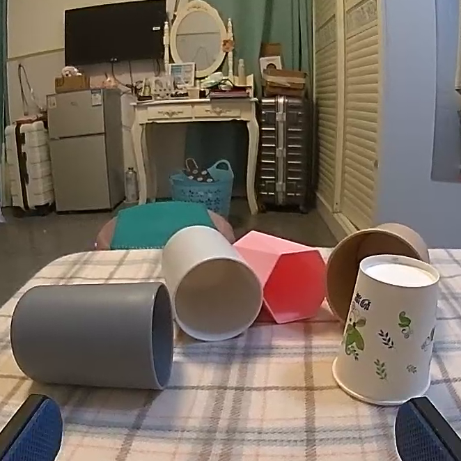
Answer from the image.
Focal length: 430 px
Question: To keep a tool well away from the pink hexagonal cup at pixel (x=291, y=270), on which side of the grey cup at pixel (x=105, y=336) should it wait, right or left in the image?
Answer: left

Question: Someone behind the camera has a finger on the pink hexagonal cup at pixel (x=291, y=270). Should I tell them to slide it right or left to reach the grey cup at pixel (x=105, y=336)?
Answer: left

Question: Cutting away the image from the bottom up, is the grey cup at pixel (x=105, y=336) gone before the brown cup at pixel (x=395, y=239)?
Answer: yes

